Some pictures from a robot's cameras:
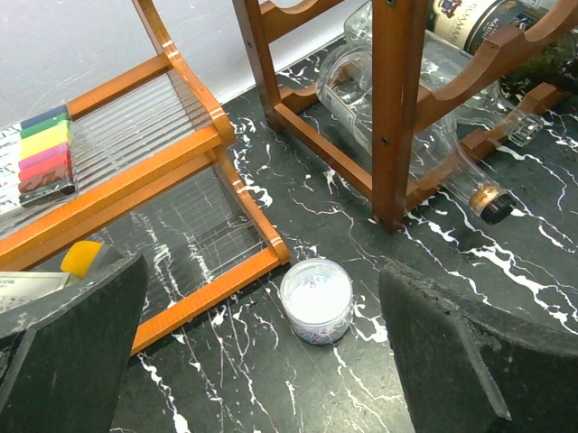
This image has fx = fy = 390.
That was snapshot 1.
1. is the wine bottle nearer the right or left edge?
Right.
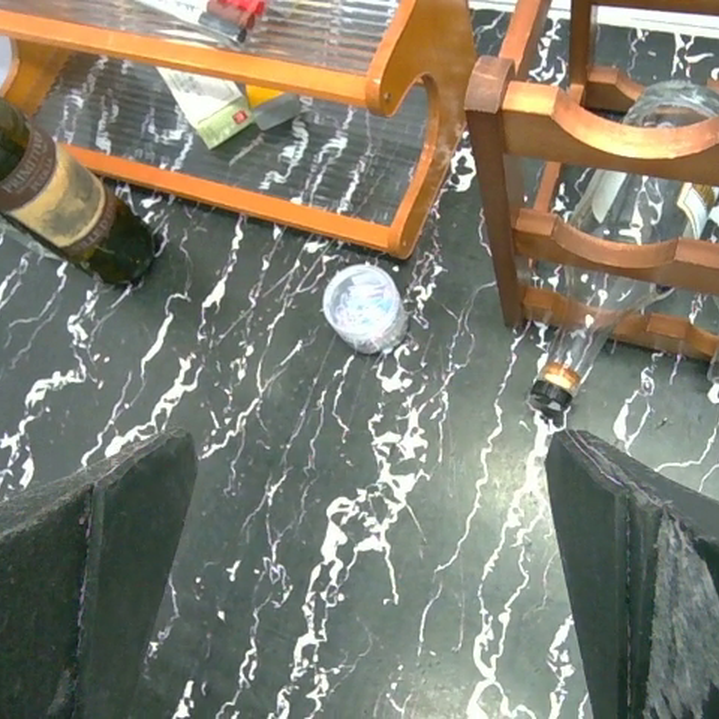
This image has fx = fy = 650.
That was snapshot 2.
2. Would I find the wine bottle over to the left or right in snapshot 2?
Left.
